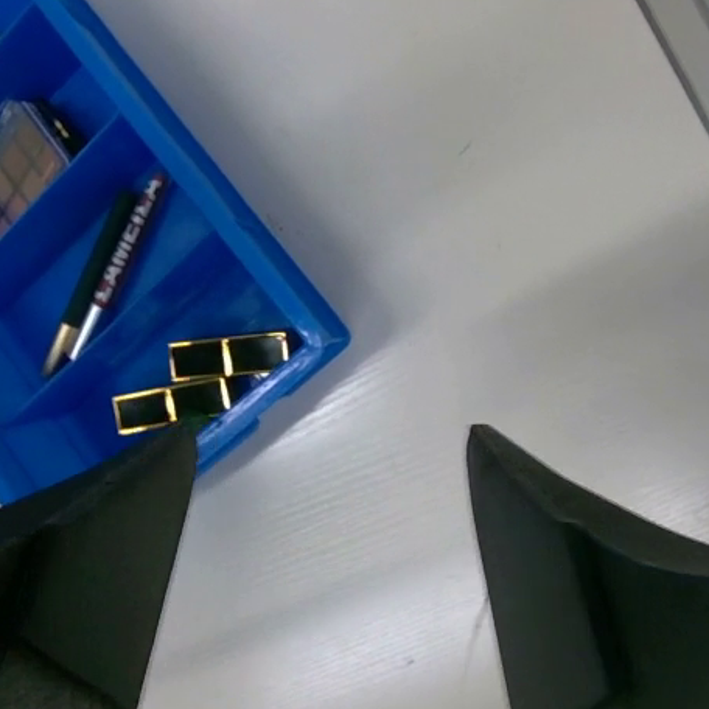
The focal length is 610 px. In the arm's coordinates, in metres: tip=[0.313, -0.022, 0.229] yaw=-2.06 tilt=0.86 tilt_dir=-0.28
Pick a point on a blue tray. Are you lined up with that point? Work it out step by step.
Blue tray: pixel (293, 308)
Spot straight below the gripper: (431, 379)
Offset right in the image: about -0.055 m
Offset up in the image: about 0.037 m
Image right, in the arm's axes = (cos(yaw), sin(yaw)) = (cos(-2.06), sin(-2.06)) = (-0.470, -0.883)
Image up, in the arm's axes = (-sin(yaw), cos(yaw)) = (0.883, -0.470)
Move = offset right * image right + offset up * image up = -0.055 * (-0.470, -0.883) + 0.037 * (0.883, -0.470) = (0.059, 0.031) m
New position = tip + move = (0.313, -0.022) + (0.059, 0.031) = (0.372, 0.009) m
Length of the move = sqrt(0.059^2 + 0.031^2) = 0.067 m
Lined up (within 0.02 m)? 0.067 >= 0.02, so no
